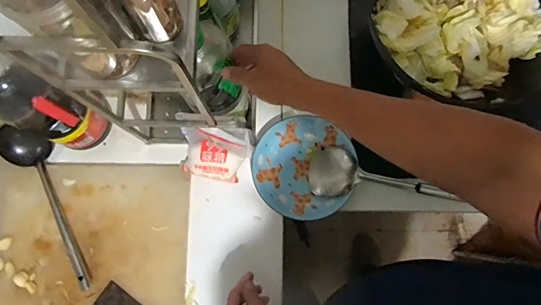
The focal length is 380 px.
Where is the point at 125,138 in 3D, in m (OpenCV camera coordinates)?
(-0.287, -0.027, 0.756)

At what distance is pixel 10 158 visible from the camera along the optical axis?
0.71 meters

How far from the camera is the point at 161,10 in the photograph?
1.352ft

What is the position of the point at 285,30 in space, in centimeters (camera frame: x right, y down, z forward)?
(3.2, -26.2, 82.0)

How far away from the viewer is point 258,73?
482 mm

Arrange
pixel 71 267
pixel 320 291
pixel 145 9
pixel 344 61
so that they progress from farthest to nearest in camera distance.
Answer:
pixel 320 291 → pixel 344 61 → pixel 71 267 → pixel 145 9

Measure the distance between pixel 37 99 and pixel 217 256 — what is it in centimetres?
40.9

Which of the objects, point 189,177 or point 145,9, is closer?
point 145,9

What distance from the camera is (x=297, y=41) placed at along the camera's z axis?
2.683ft

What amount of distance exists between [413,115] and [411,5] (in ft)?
1.09

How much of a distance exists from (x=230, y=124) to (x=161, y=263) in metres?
0.30

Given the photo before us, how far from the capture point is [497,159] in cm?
34.3

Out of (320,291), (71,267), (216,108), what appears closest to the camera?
(216,108)

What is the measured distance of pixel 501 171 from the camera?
1.121 ft

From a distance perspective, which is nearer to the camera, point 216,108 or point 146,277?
point 216,108

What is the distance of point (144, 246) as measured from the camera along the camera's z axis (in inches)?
27.85

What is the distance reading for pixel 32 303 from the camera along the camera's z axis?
68.8 cm

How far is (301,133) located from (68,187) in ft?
1.50

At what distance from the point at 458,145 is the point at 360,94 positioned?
0.12 metres

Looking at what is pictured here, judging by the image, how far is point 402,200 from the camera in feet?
2.29

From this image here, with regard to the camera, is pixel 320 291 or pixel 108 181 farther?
pixel 320 291

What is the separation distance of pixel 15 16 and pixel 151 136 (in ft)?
1.47

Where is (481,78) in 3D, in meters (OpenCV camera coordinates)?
(0.358, -0.126, 0.646)
